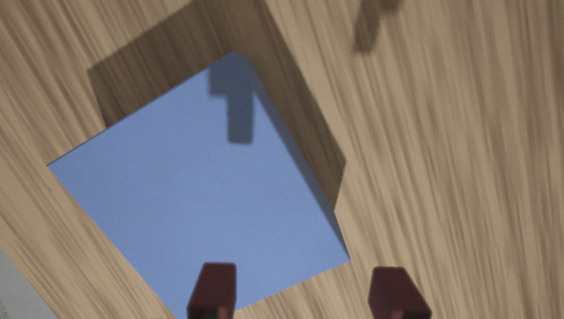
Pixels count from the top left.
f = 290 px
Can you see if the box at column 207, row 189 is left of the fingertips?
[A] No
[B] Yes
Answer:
B
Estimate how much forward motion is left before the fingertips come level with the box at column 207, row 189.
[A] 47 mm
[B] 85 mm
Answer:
A
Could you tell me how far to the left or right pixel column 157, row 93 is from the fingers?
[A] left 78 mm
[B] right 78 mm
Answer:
A
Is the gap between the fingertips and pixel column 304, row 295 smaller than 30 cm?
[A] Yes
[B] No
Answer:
A
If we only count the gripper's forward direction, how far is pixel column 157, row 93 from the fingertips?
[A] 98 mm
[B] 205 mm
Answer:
A
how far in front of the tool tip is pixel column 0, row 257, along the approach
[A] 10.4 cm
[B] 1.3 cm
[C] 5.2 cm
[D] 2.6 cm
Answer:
A
